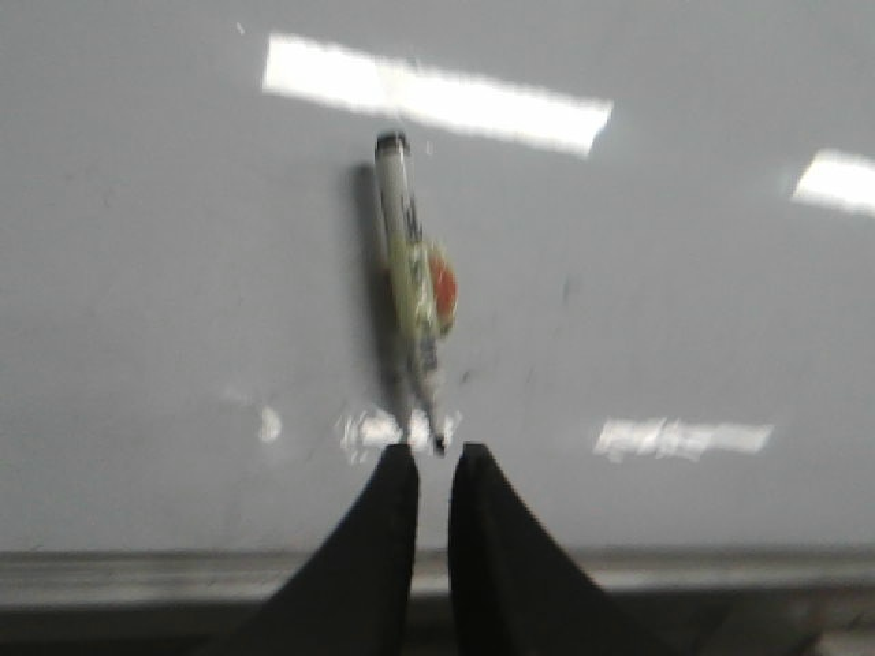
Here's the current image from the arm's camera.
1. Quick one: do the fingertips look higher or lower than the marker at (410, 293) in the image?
The fingertips are lower in the image.
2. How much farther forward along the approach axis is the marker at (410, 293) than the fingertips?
158 millimetres ahead.
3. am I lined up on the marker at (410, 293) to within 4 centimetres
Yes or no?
yes
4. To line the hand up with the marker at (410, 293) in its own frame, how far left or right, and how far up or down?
Go 9 millimetres left and 20 millimetres down.
